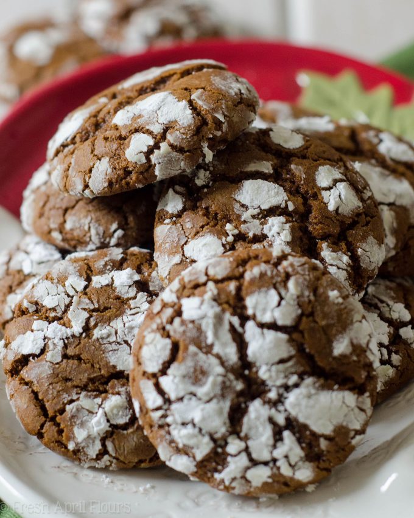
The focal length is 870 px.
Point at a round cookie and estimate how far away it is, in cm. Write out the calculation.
Pixel: (254, 372)
Opposite edges: (161, 456), (346, 290)
Size in the image = sqrt((346 - 161)^2 + (456 - 290)^2) = 249 px
True size: about 6.2 cm
Depth = focal length * true size / size in the image = 870 * 6.2 / 249 = 21.7 cm
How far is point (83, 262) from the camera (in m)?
0.255
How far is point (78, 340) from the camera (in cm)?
24.1
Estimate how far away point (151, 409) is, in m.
0.219
